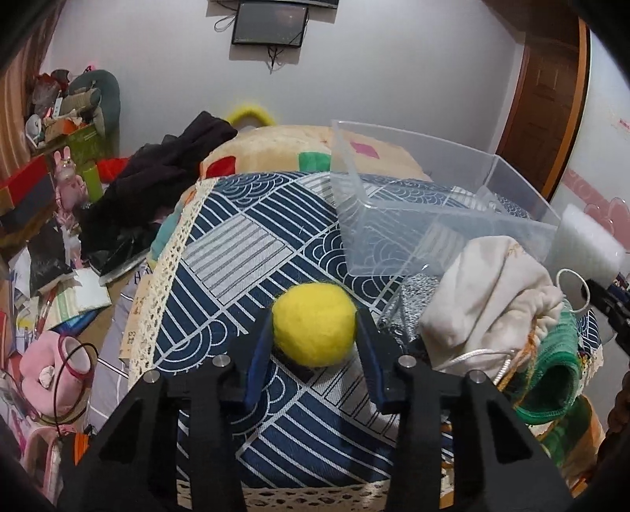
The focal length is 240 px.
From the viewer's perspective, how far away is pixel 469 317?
3.90 inches

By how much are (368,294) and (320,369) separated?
0.068m

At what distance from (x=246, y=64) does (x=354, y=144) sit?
4.371ft

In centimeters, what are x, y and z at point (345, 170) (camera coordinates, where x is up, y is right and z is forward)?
(5.9, 2.1, 16.3)

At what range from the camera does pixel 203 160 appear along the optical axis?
528 mm

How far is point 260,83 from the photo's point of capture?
115.0cm

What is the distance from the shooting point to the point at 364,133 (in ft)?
0.799

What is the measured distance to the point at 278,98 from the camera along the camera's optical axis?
1.242m

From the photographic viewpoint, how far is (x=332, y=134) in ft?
0.705

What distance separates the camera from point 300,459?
0.088 metres

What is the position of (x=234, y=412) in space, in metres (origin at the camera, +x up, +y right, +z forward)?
(-0.052, -0.027, 0.064)

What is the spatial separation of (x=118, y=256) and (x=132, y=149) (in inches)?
51.01

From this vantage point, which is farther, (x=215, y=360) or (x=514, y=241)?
(x=514, y=241)

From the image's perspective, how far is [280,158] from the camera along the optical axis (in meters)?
0.517

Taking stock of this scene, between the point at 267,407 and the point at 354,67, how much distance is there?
65.10 inches

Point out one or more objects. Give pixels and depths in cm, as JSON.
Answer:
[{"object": "blue patterned bedspread", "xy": [244, 252], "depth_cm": 18.8}, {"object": "yellow felt ball", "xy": [314, 326], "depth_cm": 11.0}, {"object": "cream drawstring pouch", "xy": [492, 299], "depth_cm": 9.9}]

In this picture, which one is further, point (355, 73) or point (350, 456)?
point (355, 73)

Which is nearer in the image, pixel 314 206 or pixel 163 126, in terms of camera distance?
pixel 314 206
